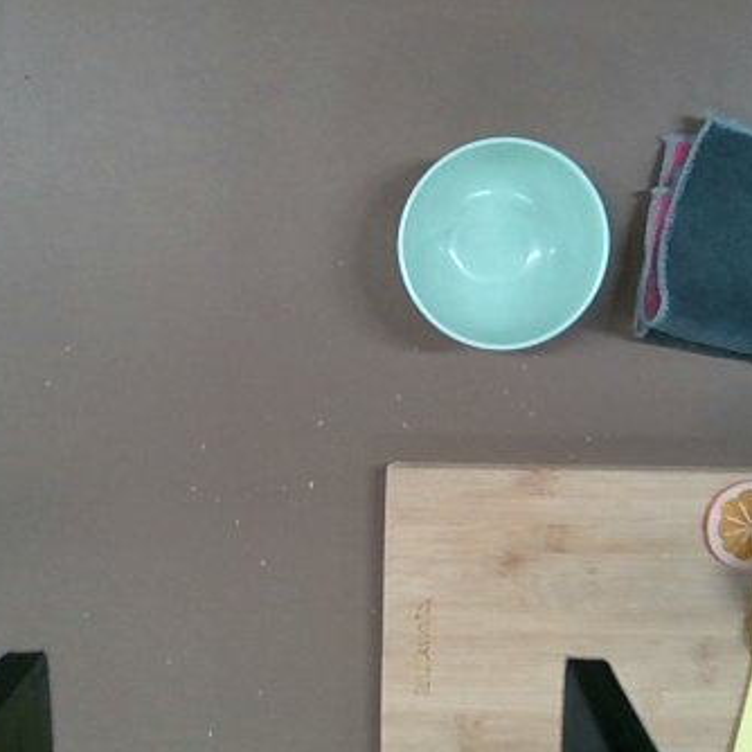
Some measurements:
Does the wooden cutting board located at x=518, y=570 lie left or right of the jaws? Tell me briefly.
That's right.

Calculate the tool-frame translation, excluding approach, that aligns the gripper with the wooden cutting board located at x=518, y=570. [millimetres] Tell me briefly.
It's 109 millimeters right and 121 millimeters down.

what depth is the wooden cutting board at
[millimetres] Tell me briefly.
It's about 562 millimeters away.

